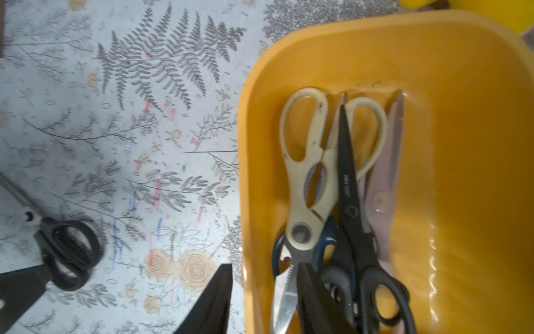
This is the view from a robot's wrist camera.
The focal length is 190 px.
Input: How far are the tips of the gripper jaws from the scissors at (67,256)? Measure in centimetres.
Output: 22.2
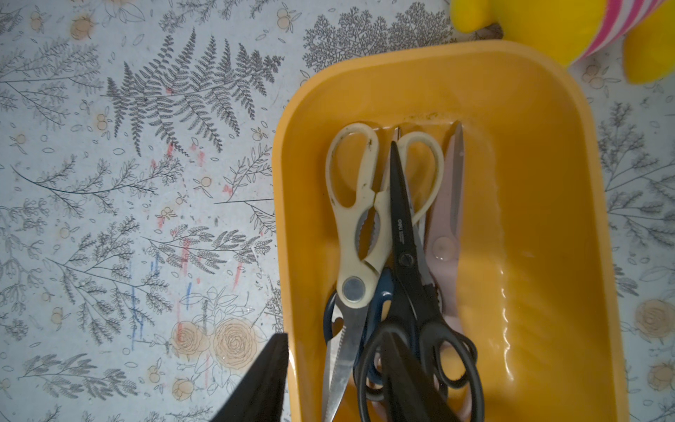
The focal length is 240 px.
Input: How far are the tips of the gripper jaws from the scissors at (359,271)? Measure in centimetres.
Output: 6.5
